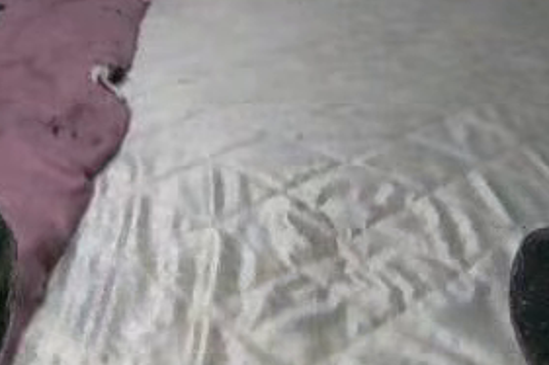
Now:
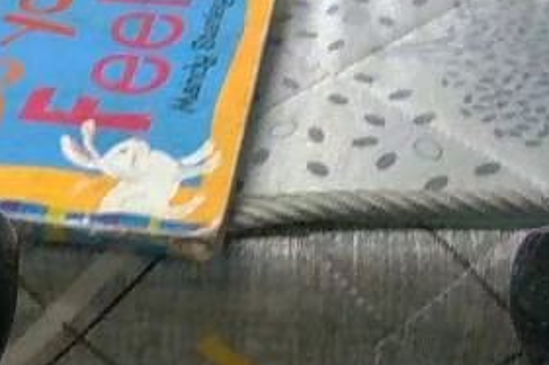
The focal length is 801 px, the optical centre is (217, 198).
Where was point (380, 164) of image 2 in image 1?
out of view
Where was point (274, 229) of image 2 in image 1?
out of view
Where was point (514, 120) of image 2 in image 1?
out of view
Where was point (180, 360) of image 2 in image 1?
out of view
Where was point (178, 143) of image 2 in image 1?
out of view
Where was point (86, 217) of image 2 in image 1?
out of view
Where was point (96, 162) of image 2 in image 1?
out of view
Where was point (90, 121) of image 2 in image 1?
out of view
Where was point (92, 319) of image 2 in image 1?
out of view
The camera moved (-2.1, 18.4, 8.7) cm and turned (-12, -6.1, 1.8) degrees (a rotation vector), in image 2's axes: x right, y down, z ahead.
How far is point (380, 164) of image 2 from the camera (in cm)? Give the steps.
Match in image 1: out of view, so can't triangulate
Estimated depth: about 25.8 cm
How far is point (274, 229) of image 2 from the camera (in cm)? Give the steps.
Match in image 1: out of view, so can't triangulate
Estimated depth: about 24.5 cm
